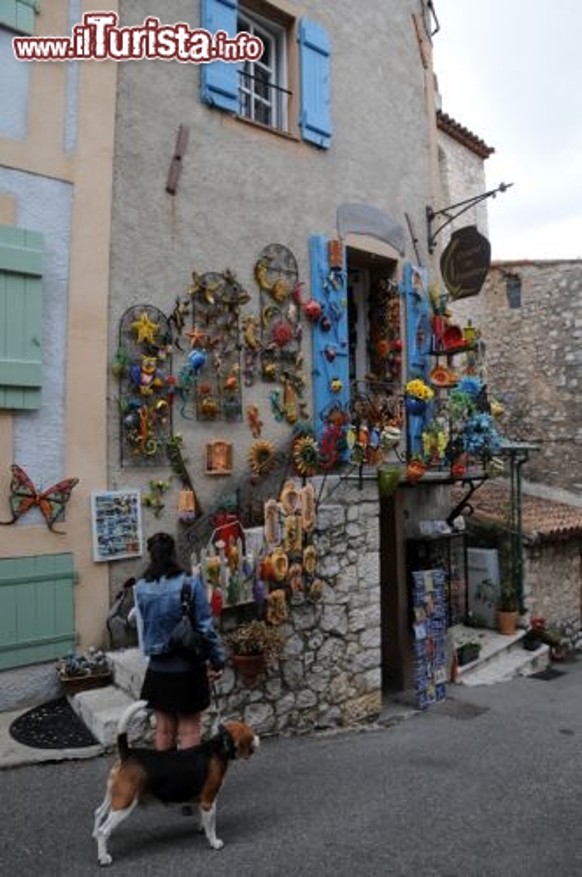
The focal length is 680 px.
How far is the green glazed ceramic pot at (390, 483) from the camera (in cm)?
655.1
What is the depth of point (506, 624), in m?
10.14
